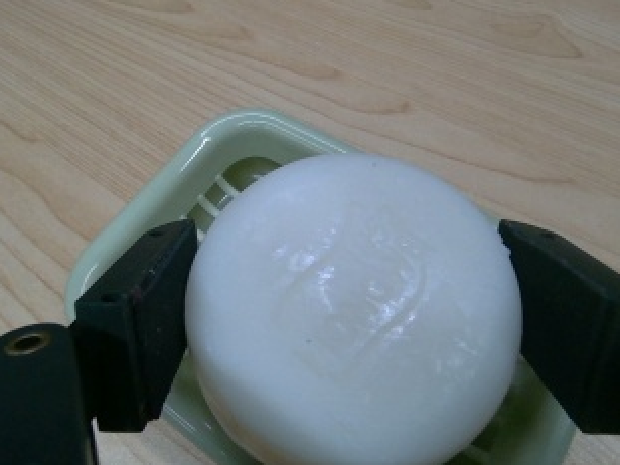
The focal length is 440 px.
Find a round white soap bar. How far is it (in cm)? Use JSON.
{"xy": [353, 298], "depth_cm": 7.5}
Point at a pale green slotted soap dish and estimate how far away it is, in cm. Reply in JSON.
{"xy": [252, 139], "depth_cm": 13.6}
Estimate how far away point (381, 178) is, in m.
0.085
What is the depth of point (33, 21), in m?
0.214
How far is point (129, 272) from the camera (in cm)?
7.6
